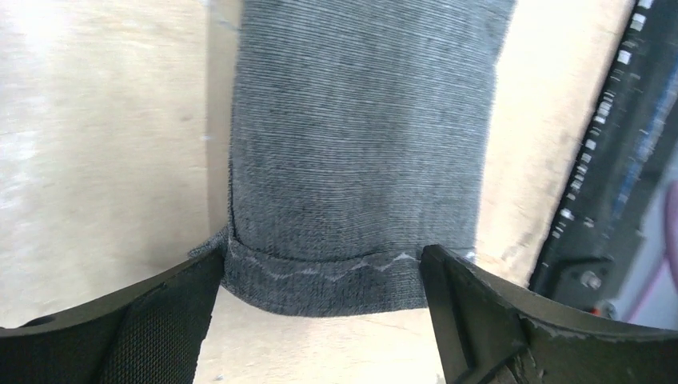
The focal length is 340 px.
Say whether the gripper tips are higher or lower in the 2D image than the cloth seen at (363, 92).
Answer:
The gripper tips are lower in the 2D image.
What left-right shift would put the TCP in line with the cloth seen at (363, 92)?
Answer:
1.6 cm to the right to line up with the cloth seen at (363, 92).
